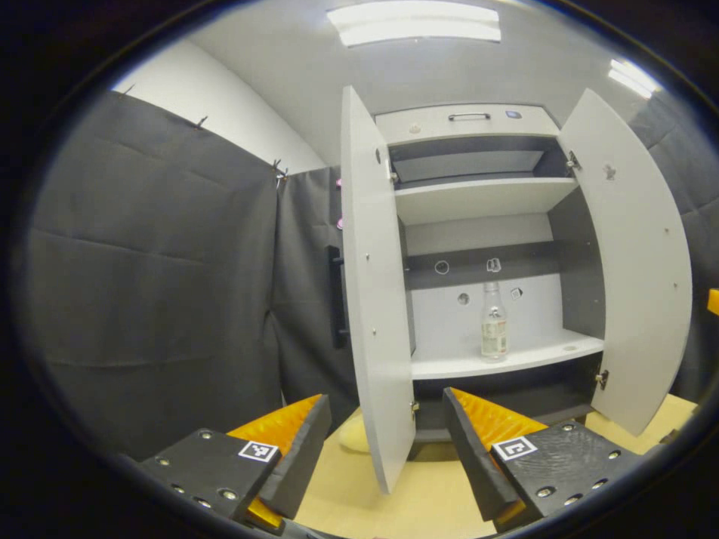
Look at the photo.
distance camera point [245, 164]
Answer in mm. ~1168 mm
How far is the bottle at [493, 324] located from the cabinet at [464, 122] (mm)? ~630 mm
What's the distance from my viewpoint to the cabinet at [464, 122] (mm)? ~522 mm
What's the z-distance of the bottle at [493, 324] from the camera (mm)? ~491 mm
